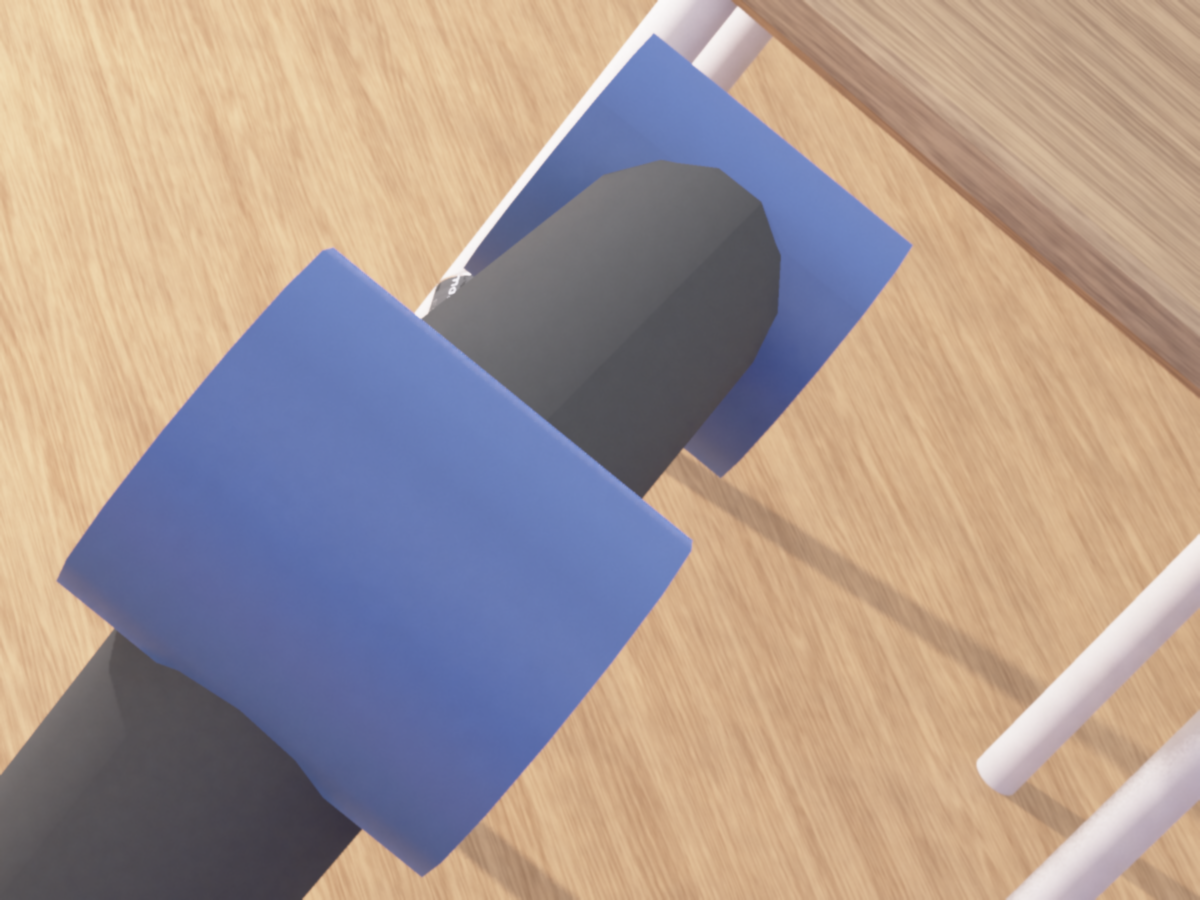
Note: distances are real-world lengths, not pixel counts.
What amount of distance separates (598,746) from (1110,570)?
57.5cm

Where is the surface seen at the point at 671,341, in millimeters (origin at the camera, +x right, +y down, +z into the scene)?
(18, -28, 927)

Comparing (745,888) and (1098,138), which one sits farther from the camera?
(745,888)

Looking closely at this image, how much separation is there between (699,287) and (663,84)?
0.122 m

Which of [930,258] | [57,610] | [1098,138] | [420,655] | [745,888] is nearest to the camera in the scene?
[420,655]

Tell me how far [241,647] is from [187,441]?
0.045 meters

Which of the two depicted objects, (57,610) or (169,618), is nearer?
(169,618)

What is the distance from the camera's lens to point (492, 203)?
7.233 ft

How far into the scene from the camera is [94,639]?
170.1cm

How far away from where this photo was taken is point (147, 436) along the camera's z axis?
6.022 feet

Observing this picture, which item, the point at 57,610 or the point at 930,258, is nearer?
the point at 57,610

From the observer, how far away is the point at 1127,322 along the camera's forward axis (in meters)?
1.522

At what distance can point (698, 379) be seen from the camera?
0.949m

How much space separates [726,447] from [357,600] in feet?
1.167

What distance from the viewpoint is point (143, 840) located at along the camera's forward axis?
786mm

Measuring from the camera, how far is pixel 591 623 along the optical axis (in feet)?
2.447

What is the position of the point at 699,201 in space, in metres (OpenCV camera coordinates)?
(0.028, -0.070, 1.029)

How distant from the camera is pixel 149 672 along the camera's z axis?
0.780 metres

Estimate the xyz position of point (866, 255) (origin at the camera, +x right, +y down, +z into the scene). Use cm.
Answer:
(7.9, -5.7, 107.6)

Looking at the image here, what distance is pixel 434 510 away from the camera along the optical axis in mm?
743

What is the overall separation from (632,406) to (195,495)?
16.3 cm

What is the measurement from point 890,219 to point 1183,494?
27.5 cm

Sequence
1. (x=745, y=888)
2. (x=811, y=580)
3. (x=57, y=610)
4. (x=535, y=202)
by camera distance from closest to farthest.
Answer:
1. (x=535, y=202)
2. (x=57, y=610)
3. (x=745, y=888)
4. (x=811, y=580)
